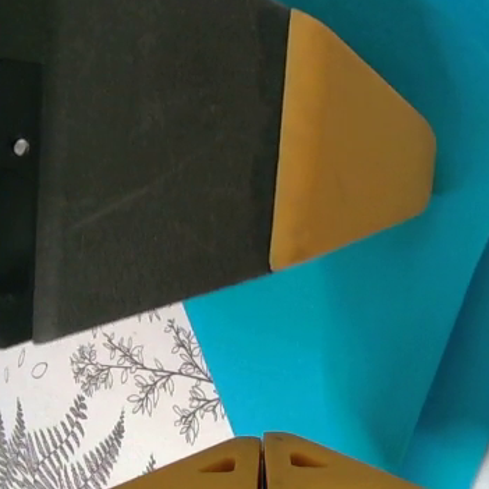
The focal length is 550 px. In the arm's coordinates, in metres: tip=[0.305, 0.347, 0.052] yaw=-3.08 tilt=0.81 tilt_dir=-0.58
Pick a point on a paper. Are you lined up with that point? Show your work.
Paper: at (410, 304)
Spot straight below the gripper: (367, 414)
Gap right in the picture ~ 0.011 m
Gap up in the picture ~ 0.025 m
Picture right, in the arm's axes = (cos(yaw), sin(yaw)) = (cos(-3.08), sin(-3.08)) = (-0.998, -0.062)
Picture up, in the arm's axes = (-sin(yaw), cos(yaw)) = (0.062, -0.998)
Move = gap right * picture right + gap up * picture up = 0.011 * (-0.998, -0.062) + 0.025 * (0.062, -0.998) = (-0.009, -0.026) m
Goal = tip + move = (0.305, 0.347) + (-0.009, -0.026) = (0.296, 0.321) m
Distance to move = sqrt((-0.009)**2 + (-0.026)**2) = 0.028 m
Lined up (within 0.02 m)? 0.028 >= 0.02, so no
